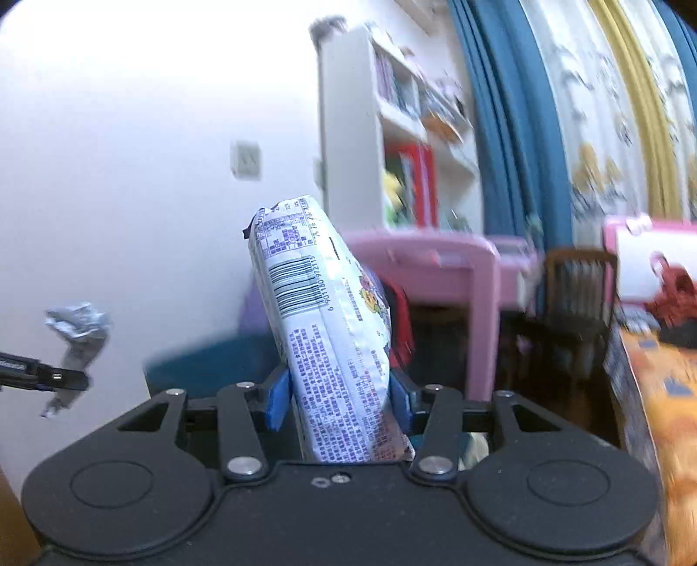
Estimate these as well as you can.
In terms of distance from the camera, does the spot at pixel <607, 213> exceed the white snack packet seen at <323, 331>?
Yep

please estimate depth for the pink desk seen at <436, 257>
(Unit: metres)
0.719

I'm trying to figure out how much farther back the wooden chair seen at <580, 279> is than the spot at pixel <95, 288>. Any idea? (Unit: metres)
0.825

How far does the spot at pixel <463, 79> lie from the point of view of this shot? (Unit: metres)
1.531

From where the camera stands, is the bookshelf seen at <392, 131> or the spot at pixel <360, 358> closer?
spot at pixel <360, 358>

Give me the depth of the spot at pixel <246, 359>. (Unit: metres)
0.471

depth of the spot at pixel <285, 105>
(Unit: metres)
0.813

